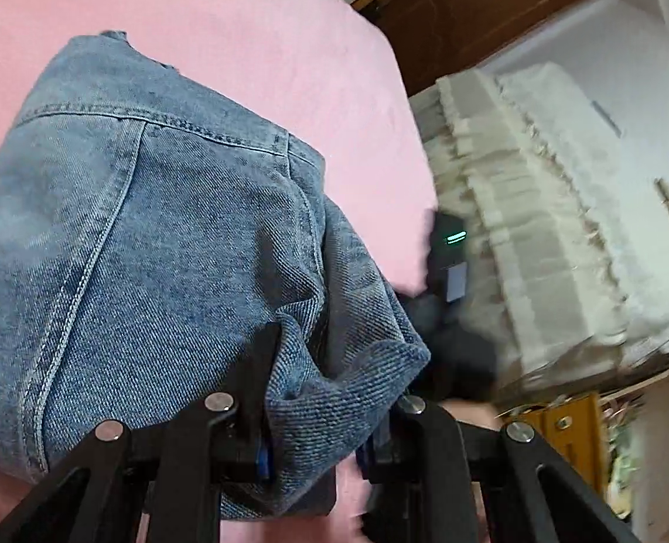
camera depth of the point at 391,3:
214 cm
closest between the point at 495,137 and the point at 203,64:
the point at 203,64
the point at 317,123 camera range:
56 cm
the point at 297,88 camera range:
56 cm
